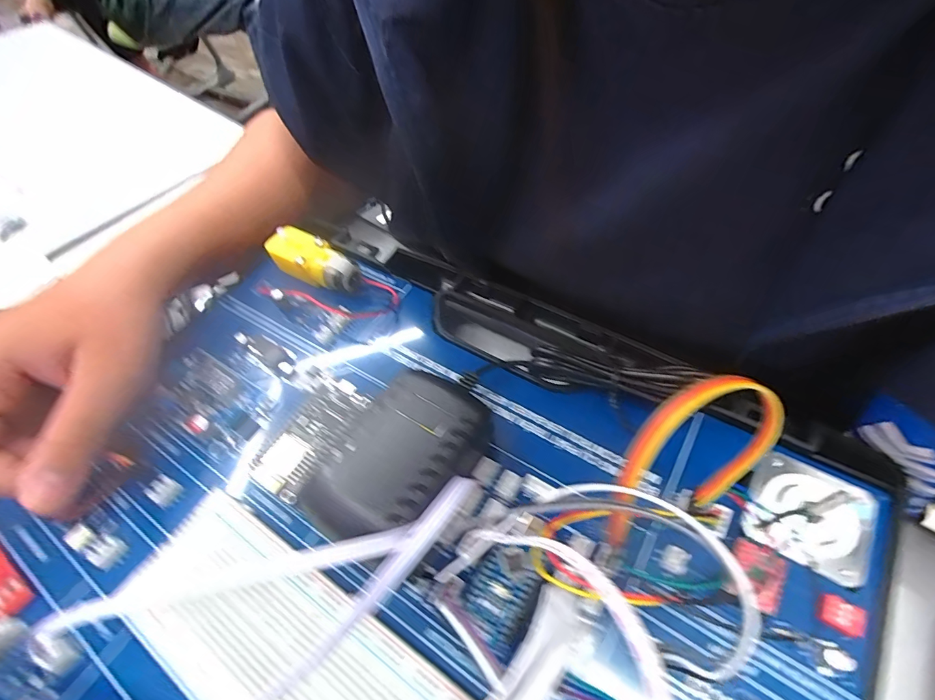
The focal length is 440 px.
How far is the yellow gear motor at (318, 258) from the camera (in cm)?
27.1
